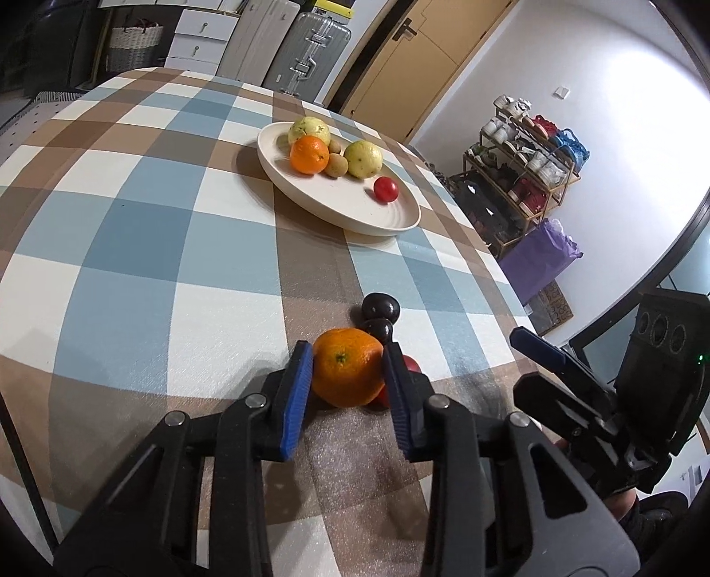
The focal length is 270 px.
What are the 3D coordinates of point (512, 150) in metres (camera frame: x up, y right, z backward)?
(0.854, 1.097, -1.434)

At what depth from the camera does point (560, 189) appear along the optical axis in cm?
131.4

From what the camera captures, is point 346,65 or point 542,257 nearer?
point 542,257

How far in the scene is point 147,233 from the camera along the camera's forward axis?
0.160m

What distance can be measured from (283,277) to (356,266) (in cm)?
7.8

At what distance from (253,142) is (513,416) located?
0.381m

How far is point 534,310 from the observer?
1494 mm

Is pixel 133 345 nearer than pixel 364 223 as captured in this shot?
Yes

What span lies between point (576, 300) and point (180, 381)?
2.023 metres

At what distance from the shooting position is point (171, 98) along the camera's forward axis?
0.297m

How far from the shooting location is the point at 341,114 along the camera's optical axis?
2.201m

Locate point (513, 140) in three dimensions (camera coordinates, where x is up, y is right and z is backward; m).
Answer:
(0.983, 1.174, -1.489)

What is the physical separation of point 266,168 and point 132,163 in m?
0.145

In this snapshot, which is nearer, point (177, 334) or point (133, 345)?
point (133, 345)

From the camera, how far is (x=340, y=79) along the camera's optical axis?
7.067ft

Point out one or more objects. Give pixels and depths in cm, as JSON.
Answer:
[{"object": "purple bag", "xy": [539, 262], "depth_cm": 132.9}, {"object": "shoe rack", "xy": [522, 170], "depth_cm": 148.0}, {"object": "orange", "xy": [347, 371], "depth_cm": 11.6}]

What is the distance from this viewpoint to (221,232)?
0.199 meters

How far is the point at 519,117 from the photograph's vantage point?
1397mm
